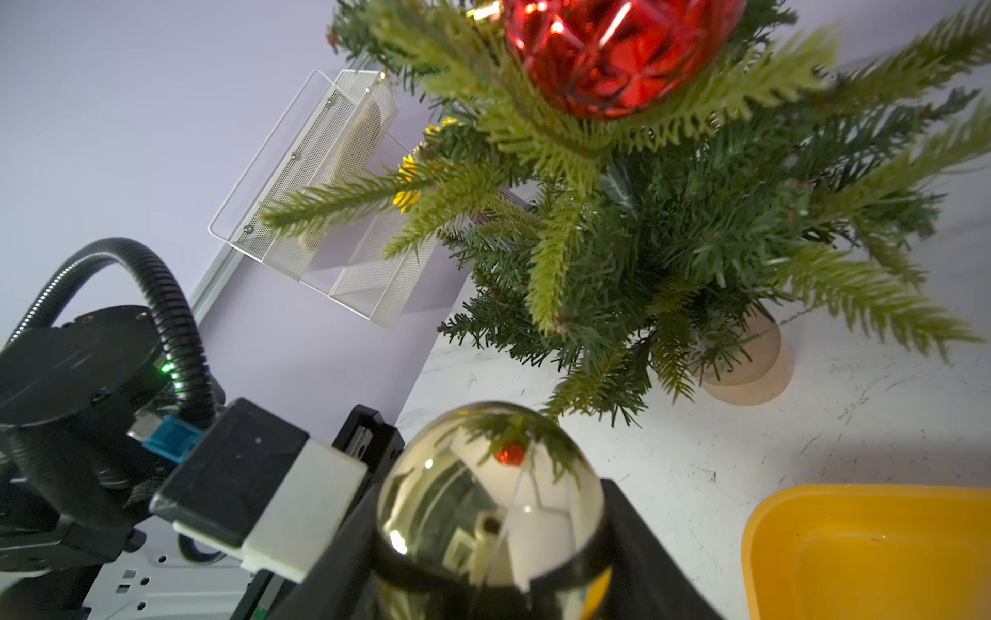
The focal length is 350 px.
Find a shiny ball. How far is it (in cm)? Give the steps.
Position in the image: (607, 55)
Edges: (518, 59), (712, 59)
Span in pixels = 712 - 518 = 194 px
Physical span: about 4.3 cm
Distance from the camera = focal length * physical span / span in pixels = 350 * 4.3 / 194 = 7.8 cm
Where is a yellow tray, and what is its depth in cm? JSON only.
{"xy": [851, 552], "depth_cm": 23.6}
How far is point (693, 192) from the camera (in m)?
0.17
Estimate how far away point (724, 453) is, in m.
0.31
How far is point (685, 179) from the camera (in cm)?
17.9
